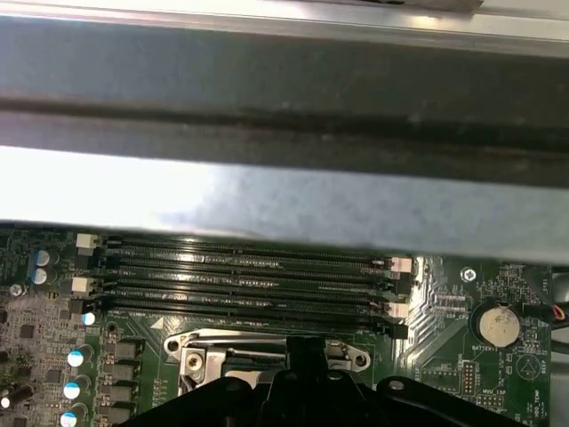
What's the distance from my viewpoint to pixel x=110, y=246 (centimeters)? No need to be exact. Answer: 17
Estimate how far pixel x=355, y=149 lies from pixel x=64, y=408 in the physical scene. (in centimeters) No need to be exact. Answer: 21
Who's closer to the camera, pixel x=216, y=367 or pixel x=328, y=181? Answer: pixel x=328, y=181
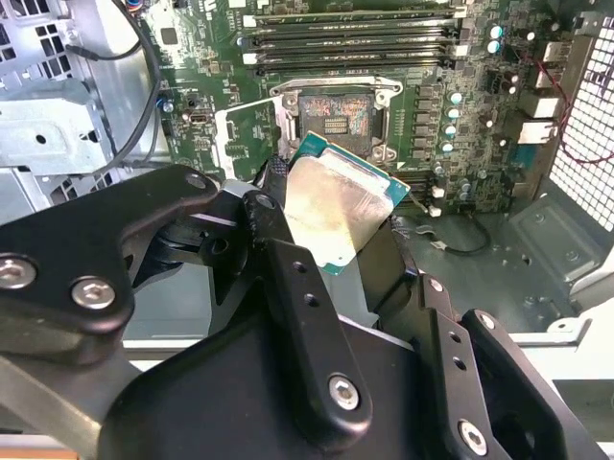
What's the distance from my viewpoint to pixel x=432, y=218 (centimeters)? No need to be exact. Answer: 36
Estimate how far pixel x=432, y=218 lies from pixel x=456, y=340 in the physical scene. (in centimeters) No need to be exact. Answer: 28
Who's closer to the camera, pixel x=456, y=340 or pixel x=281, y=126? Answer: pixel x=456, y=340
